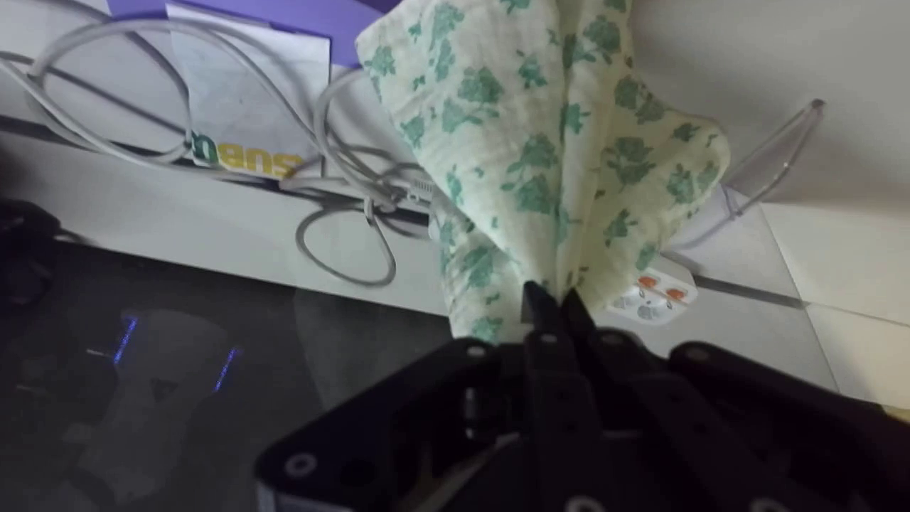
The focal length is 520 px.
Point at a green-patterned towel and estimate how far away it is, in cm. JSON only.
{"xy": [573, 168], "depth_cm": 15.9}
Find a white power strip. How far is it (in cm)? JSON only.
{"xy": [658, 297], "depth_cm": 58.5}
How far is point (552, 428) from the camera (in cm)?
8.8
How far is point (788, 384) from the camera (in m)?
0.11
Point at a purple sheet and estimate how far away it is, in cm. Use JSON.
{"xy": [320, 23], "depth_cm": 40.8}
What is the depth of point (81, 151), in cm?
51.8
